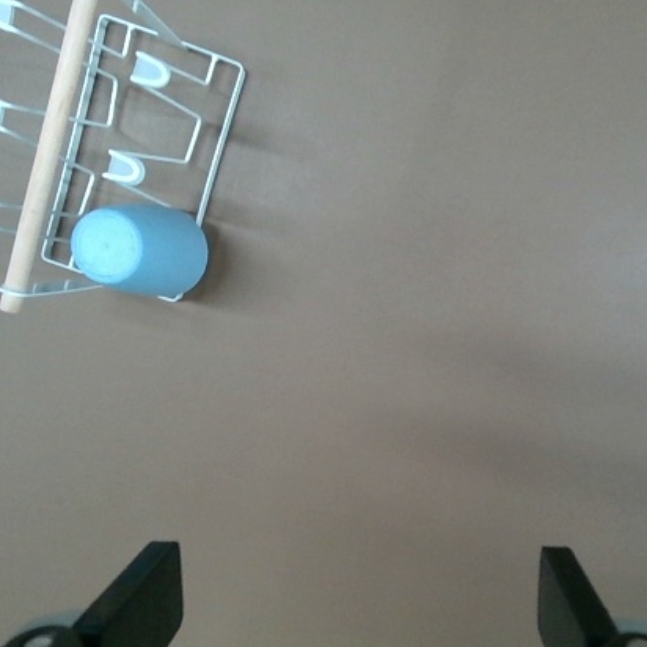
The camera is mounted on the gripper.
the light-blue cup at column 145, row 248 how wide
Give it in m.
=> 0.067 metres
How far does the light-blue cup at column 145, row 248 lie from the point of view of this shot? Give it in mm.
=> 435 millimetres
